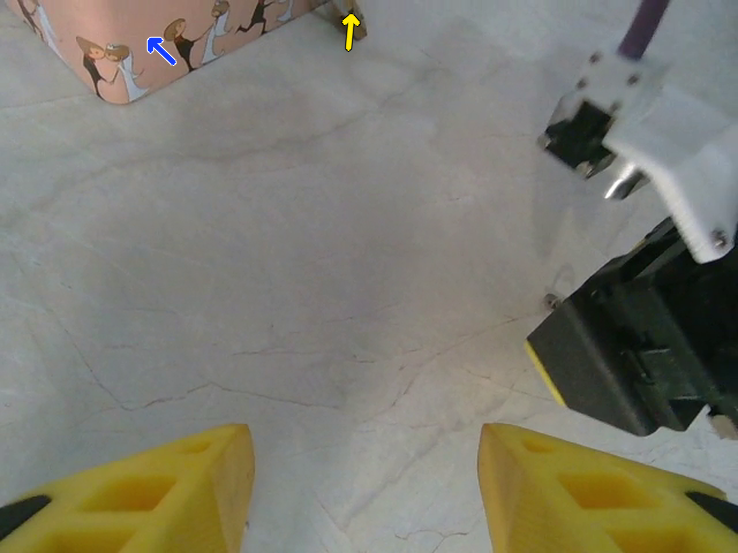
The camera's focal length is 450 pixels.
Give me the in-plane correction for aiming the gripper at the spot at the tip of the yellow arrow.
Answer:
Left by 0.3 inches, up by 3.8 inches.
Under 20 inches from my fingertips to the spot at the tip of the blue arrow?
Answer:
Yes.
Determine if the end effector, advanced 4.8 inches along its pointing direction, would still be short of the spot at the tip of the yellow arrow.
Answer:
Yes.
